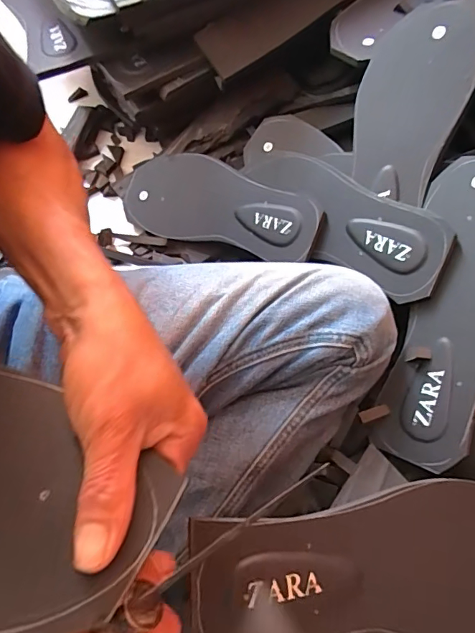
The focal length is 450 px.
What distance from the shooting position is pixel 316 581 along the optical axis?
0.932 feet

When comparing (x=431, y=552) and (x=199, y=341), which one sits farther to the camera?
(x=199, y=341)

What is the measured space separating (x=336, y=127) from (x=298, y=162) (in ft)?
0.23

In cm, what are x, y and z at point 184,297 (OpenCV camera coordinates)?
(-4.3, -1.8, 37.9)

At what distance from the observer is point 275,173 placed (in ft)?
1.56

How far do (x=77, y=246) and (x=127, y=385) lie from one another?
89mm

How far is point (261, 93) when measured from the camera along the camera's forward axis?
1.825 feet

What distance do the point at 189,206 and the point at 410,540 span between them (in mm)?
383

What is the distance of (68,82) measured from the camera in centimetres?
69.7

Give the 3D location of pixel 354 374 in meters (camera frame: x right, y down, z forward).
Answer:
(0.093, 0.044, 0.360)

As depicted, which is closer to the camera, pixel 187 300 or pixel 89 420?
pixel 89 420

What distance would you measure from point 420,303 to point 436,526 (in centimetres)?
16.8

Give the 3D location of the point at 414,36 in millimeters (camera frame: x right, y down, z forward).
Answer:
(165, -262, 397)

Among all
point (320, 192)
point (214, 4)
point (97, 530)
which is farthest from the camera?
point (214, 4)

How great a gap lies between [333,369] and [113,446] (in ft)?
0.66

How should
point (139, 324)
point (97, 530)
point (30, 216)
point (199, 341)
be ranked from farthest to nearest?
point (199, 341) → point (30, 216) → point (139, 324) → point (97, 530)

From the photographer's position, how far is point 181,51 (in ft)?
1.66

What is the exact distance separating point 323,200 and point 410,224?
9.1 cm

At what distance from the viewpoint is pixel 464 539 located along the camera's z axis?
0.31 m

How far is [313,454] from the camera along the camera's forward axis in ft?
1.30

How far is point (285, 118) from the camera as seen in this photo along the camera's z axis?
50.5cm

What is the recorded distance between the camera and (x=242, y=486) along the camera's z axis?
366 mm

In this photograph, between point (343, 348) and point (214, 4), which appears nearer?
point (343, 348)
